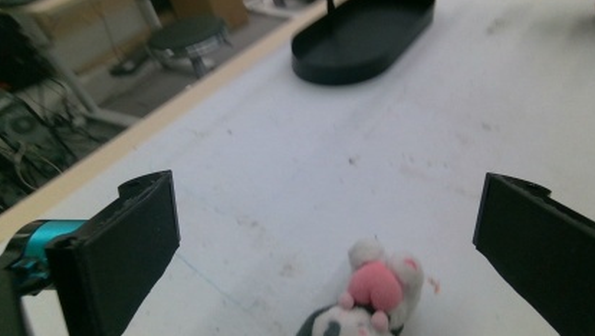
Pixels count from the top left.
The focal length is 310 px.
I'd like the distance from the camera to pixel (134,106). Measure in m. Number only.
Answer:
1.682
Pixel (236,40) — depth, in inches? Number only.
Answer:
81.2
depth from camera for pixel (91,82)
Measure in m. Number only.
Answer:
1.667
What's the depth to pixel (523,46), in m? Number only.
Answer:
0.421
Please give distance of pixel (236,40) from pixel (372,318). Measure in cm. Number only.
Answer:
216.0
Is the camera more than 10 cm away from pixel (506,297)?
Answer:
Yes
